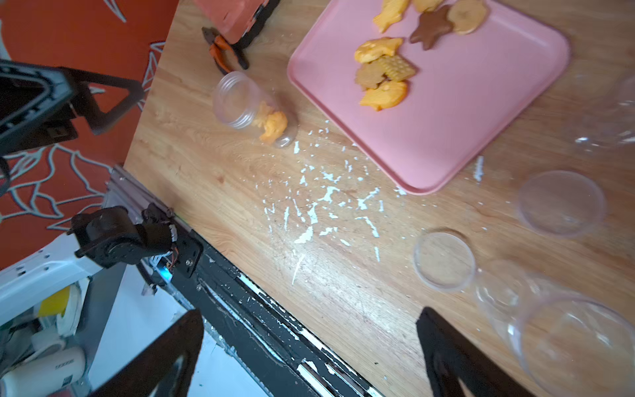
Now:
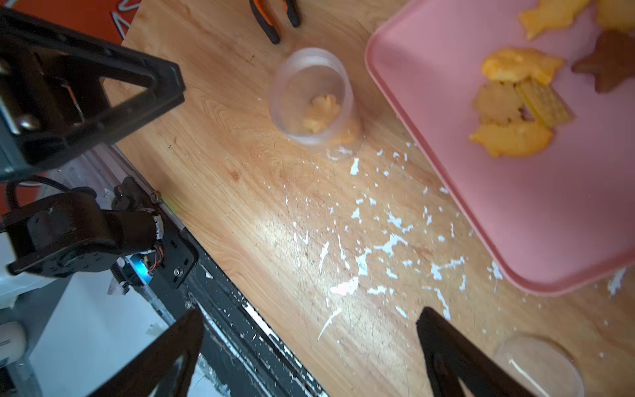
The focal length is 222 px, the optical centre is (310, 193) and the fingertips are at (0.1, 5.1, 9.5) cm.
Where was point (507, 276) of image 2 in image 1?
[408, 191]
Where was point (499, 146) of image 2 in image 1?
[376, 102]
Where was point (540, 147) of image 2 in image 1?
[402, 95]
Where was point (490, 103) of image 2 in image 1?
[365, 77]
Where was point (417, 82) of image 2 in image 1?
[322, 79]
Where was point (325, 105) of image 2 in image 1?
[260, 108]
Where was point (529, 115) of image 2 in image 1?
[389, 77]
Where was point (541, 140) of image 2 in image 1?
[399, 90]
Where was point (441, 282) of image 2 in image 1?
[366, 210]
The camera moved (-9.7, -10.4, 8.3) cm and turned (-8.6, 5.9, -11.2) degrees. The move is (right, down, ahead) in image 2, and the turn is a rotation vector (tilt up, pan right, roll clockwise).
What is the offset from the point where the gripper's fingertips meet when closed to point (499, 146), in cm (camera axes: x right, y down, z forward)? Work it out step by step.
Match in image 1: (376, 102)
Lens distortion: small
Without the rotation = (376, 102) rotated by (8.6, -5.9, 11.2) degrees = (376, 77)
Disparity in x = 376 - 499 = -123 px
Pixels from centre = 376 - 310 = 66 px
Depth = (focal length * move right - pixels from centre * move ahead) / disparity = (222 * (-9.7) - 66 * 8.3) / (-123) = (-2153.4 - 547.8) / (-123) = -2701.2 / (-123) = 22.0 cm
Right of the camera ≈ 18.8 cm
Down from the camera ≈ -4.4 cm
From the fingertips = (right, down, depth) - fingertips = (18.8, -4.4, 22.0) - (0.1, 5.1, 9.5) = (18.7, -9.5, 12.5) cm
Would the fingertips close on that exact spot? no
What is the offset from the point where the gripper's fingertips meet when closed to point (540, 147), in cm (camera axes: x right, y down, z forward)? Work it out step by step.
Match in image 1: (402, 95)
Lens distortion: small
Without the rotation = (402, 95) rotated by (8.6, -5.9, 11.2) degrees = (403, 76)
Disparity in x = 403 - 540 = -137 px
Pixels from centre = 403 - 310 = 93 px
Depth = (focal length * move right - pixels from centre * move ahead) / disparity = (222 * (-9.7) - 93 * 8.3) / (-137) = (-2153.4 - 771.9) / (-137) = -2925.3 / (-137) = 21.4 cm
Right of the camera ≈ 22.2 cm
Down from the camera ≈ -4.1 cm
From the fingertips = (right, down, depth) - fingertips = (22.2, -4.1, 21.4) - (0.1, 5.1, 9.5) = (22.1, -9.2, 11.9) cm
Would the fingertips close on that exact spot? no
